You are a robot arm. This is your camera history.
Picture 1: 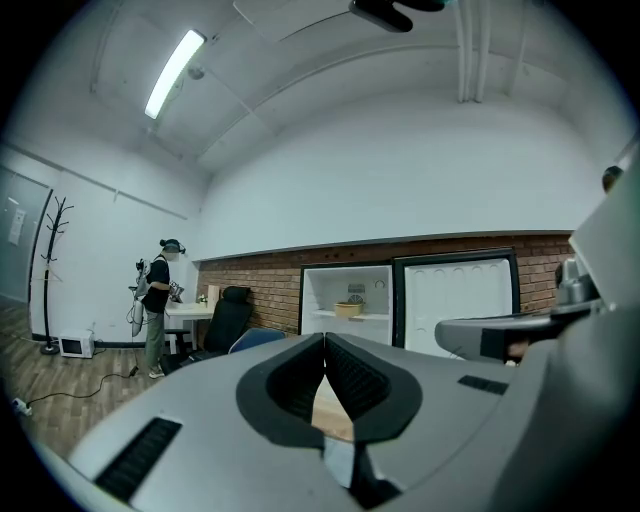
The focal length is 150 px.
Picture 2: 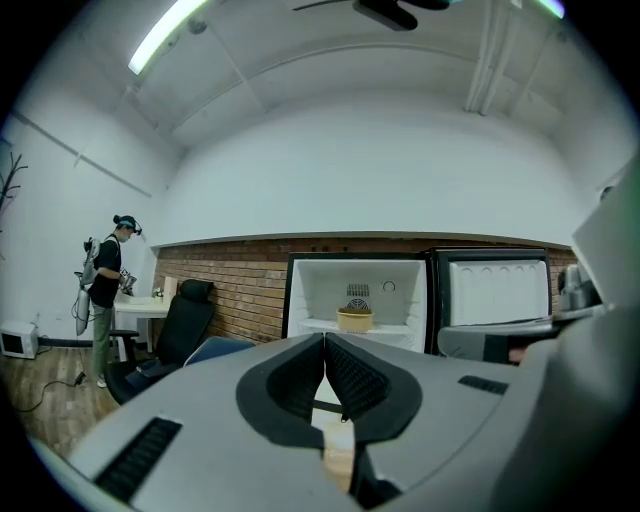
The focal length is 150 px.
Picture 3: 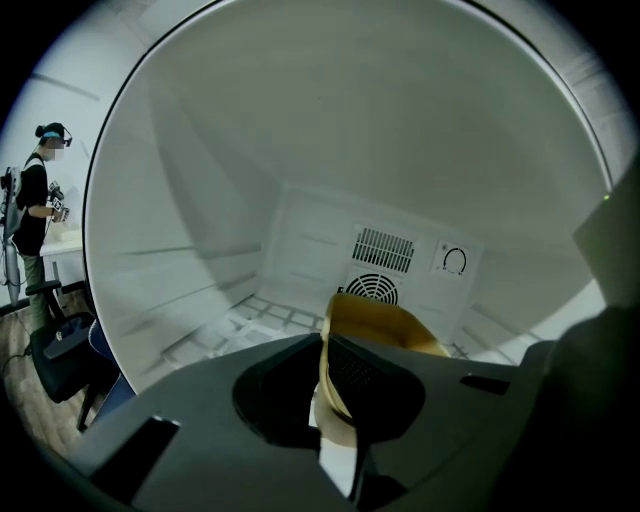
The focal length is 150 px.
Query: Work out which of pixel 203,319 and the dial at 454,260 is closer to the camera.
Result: pixel 203,319
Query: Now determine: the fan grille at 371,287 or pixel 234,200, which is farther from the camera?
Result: fan grille at 371,287
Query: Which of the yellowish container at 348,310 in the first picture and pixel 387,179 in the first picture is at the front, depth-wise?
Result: yellowish container at 348,310 in the first picture
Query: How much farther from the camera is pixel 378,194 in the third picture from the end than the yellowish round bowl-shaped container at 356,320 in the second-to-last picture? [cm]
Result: 50.1
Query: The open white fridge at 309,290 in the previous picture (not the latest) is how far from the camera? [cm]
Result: 57.2
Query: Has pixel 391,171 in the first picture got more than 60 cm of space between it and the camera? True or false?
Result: true
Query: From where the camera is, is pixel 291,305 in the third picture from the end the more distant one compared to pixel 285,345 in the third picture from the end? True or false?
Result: true
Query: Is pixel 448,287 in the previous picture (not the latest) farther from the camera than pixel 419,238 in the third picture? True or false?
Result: true
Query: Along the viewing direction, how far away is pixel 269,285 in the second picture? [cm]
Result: 95.8
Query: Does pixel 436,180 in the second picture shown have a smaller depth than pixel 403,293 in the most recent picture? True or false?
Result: false
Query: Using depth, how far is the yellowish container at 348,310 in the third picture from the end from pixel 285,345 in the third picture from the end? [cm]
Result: 55.5
